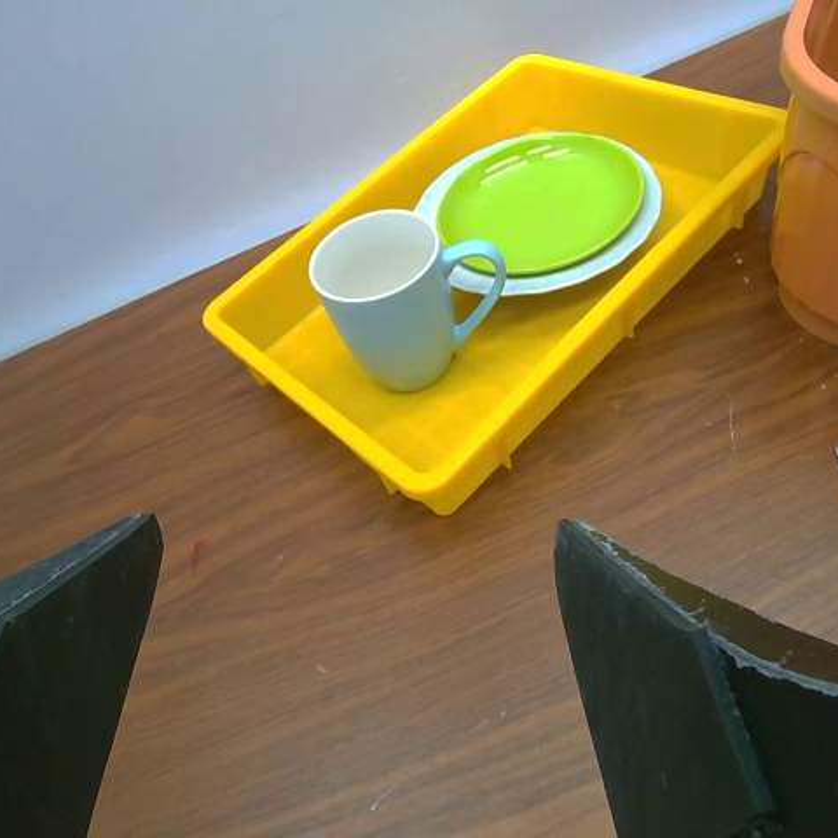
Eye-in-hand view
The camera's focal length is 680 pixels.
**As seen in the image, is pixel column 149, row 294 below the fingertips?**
No.

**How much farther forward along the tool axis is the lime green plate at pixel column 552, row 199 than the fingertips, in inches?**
14.8 in from the fingertips.

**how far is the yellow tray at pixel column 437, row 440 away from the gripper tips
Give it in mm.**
Looks like 305 mm.

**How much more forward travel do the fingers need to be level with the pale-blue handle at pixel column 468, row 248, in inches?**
Looks like 10.6 in.

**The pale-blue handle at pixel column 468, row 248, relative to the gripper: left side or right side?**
Easy: right.

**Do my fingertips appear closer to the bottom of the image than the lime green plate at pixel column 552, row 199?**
Yes.

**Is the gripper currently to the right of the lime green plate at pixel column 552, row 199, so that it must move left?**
no

